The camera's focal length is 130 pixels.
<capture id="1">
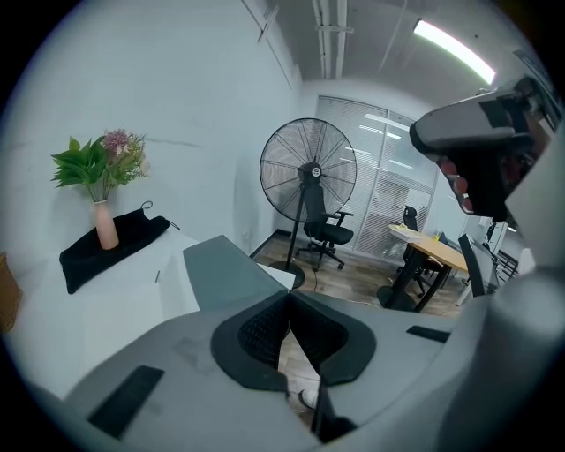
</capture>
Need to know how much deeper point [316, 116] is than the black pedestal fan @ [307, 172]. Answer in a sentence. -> Depth difference is 0.69 m.
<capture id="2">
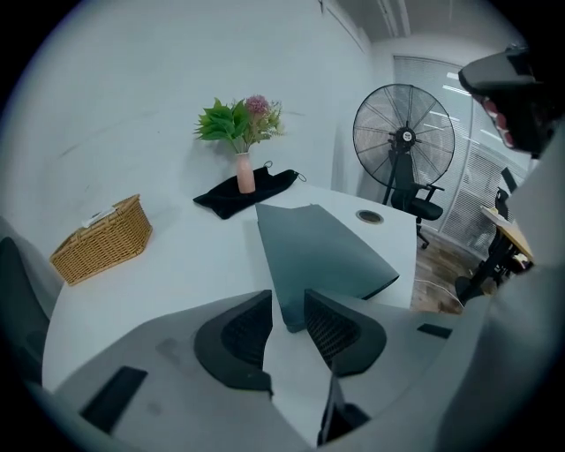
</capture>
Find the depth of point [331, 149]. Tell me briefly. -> 0.89 m, roughly.
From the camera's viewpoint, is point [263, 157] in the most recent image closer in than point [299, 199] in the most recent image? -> no
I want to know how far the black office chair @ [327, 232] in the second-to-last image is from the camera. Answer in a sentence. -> It's roughly 1.43 m from the lens.
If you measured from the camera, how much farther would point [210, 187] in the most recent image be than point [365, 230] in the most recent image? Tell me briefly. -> Something like 0.20 m.
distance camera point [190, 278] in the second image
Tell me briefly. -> Maybe 0.16 m.
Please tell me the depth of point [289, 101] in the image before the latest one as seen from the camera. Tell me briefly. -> Around 1.29 m.
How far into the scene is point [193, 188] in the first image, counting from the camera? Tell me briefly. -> Depth: 0.57 m.
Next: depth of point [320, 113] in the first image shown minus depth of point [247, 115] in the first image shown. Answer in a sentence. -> The gap is 0.83 m.
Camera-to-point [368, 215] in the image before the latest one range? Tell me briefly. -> Roughly 1.82 m from the viewpoint.
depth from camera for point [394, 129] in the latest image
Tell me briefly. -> About 0.65 m.
